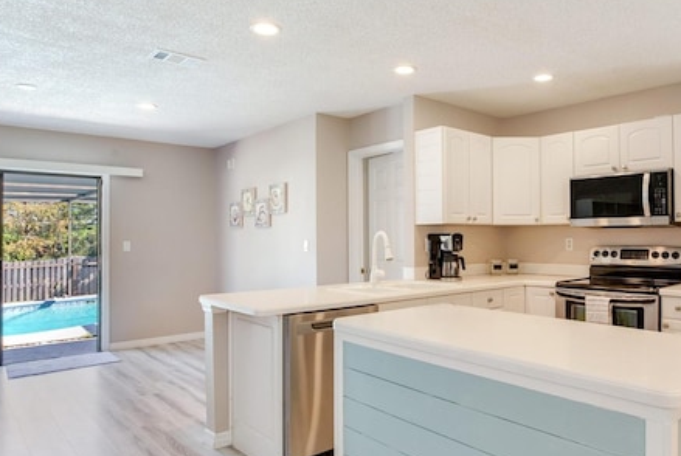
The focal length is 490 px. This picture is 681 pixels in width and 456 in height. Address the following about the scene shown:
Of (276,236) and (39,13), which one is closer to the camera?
(39,13)

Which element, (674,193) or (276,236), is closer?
(674,193)

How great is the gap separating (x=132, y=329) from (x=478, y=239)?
4.19 meters

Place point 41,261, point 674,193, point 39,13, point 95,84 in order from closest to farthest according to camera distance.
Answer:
point 39,13 < point 674,193 < point 95,84 < point 41,261

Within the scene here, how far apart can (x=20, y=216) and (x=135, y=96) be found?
230 cm

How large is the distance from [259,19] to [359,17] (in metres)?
0.54

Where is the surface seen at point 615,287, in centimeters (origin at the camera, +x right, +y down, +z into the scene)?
(204, 44, 345)

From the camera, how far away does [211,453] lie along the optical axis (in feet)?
9.94

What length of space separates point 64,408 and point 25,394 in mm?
673

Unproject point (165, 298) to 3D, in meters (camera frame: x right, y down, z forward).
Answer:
(-2.14, 0.88, 6.42)

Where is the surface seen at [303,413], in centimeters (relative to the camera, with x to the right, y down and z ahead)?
(-20, 103, 277)

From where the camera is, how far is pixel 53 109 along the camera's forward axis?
4909 mm

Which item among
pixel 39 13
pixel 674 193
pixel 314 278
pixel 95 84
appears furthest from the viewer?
pixel 314 278

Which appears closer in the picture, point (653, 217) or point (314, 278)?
point (653, 217)

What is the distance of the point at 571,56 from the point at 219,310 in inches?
111

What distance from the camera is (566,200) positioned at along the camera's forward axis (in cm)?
414

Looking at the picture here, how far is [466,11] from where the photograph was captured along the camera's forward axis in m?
2.61

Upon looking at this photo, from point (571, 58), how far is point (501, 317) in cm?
214

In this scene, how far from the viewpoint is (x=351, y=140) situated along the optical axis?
5.11 m

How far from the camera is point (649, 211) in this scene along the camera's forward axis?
346cm

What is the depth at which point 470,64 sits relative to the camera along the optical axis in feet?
11.2

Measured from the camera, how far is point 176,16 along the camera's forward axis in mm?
2807

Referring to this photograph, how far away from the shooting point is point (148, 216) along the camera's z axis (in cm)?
634
